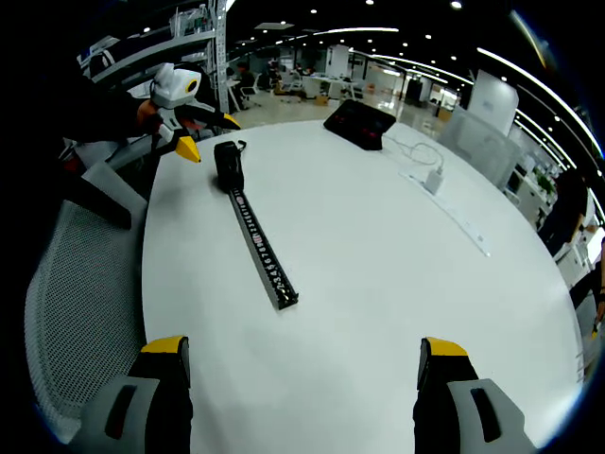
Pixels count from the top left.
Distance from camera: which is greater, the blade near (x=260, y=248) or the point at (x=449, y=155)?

The point at (x=449, y=155).

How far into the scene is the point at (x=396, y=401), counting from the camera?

Approximately 5.8 inches.

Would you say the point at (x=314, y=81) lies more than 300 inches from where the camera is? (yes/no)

No.

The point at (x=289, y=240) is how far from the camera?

Approximately 10.9 inches.

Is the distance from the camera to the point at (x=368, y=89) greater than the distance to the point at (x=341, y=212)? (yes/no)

Yes.

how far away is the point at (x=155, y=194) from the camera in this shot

Approximately 13.8 inches.

